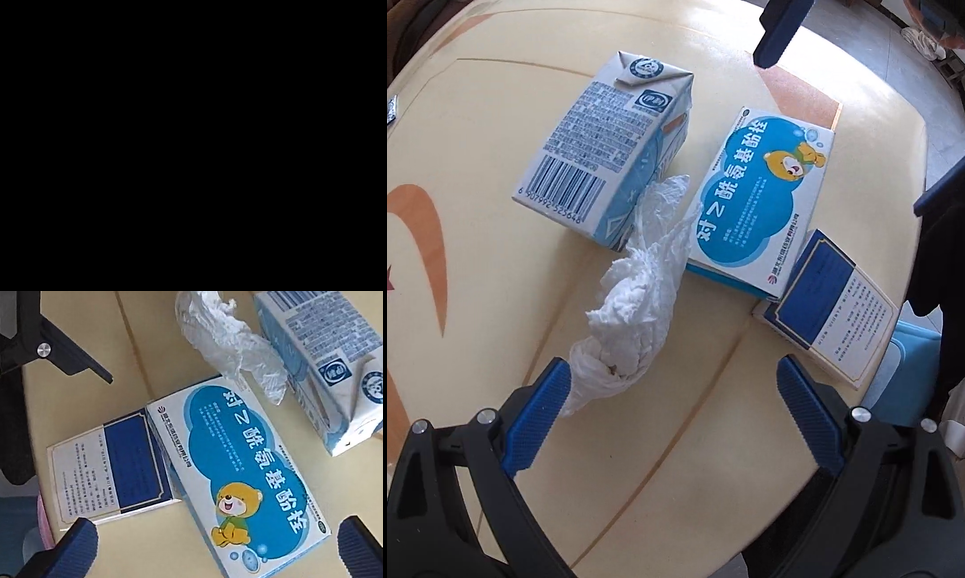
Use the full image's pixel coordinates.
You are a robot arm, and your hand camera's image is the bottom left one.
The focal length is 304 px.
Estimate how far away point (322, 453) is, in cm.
18.0
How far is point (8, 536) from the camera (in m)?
0.47
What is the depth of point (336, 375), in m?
0.12
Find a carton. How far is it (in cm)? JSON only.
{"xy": [334, 359], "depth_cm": 12.2}
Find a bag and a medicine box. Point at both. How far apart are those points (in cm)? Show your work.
Bag: at (221, 324), depth ≈ 15.4 cm
Medicine box: at (241, 482), depth ≈ 15.5 cm
Gap across the image ≈ 8.4 cm
Depth gap = 15.5 - 15.4 = 0.1 cm
Total distance = √(gap across the image² + depth gap²) = √(8.4² + 0.1²) = 8.4 cm
